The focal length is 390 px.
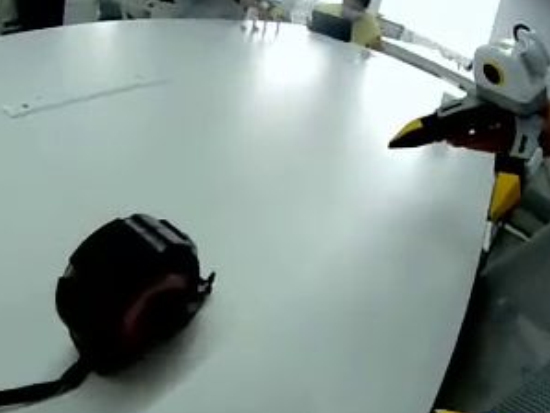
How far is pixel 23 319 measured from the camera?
219 mm

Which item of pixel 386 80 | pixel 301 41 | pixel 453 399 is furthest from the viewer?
pixel 301 41

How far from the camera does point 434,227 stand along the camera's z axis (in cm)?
47.4

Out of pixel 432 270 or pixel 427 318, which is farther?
pixel 432 270

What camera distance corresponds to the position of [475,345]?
0.34m

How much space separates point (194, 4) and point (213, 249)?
1.49 m

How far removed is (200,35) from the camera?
1.15m

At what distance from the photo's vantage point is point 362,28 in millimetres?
2094

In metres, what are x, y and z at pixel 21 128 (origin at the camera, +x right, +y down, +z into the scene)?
(-0.329, -0.112, 0.429)

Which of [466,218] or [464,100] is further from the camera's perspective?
[466,218]

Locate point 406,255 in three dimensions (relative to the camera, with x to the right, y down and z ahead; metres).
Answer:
(0.144, 0.050, 0.403)

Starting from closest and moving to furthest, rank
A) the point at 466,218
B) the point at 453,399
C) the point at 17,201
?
the point at 453,399
the point at 17,201
the point at 466,218

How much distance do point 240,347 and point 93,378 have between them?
0.337ft

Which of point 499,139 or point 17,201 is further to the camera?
point 499,139

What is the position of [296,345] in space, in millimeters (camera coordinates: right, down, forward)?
(17, 100, 270)

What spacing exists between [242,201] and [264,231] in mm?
50

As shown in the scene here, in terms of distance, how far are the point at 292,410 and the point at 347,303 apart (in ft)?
0.38

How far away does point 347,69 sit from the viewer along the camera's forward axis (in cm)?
121.8

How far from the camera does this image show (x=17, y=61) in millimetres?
657

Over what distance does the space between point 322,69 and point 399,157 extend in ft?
1.81

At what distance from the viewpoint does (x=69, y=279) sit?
179 millimetres

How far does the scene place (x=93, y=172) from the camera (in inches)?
15.04

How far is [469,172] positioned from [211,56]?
662 millimetres
